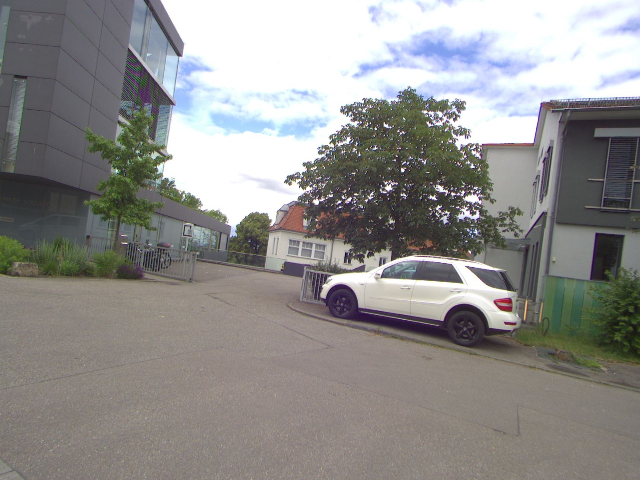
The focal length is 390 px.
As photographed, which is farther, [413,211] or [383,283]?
[413,211]

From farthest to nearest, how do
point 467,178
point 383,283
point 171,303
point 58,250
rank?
point 58,250
point 467,178
point 383,283
point 171,303

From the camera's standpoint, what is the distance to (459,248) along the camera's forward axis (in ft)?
38.6

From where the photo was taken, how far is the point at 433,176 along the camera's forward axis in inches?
440

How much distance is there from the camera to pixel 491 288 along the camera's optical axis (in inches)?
335

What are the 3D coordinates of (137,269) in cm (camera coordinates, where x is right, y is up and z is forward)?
(-591, -90, 1245)

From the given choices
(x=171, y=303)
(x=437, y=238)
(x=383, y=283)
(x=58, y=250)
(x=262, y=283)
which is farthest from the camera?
(x=262, y=283)

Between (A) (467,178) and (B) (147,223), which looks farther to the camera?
(B) (147,223)

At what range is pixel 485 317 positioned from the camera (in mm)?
8655

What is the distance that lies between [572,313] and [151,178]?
13929 millimetres

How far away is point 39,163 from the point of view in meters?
12.8

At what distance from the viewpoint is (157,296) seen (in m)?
9.42

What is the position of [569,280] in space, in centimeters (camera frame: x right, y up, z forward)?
(747, -117, 1227)

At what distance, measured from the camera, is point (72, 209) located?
638 inches

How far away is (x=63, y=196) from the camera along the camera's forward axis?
638 inches

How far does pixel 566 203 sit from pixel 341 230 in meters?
8.34

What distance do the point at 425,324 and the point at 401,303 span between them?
2.31 feet

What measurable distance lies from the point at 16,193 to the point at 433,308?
17287mm

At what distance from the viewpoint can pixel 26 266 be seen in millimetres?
9482

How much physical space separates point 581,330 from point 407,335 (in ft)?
20.9

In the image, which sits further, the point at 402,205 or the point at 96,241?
the point at 96,241

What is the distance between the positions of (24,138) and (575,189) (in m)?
19.2

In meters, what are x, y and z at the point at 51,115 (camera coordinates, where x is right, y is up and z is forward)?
(-9.02, 4.03, 12.92)
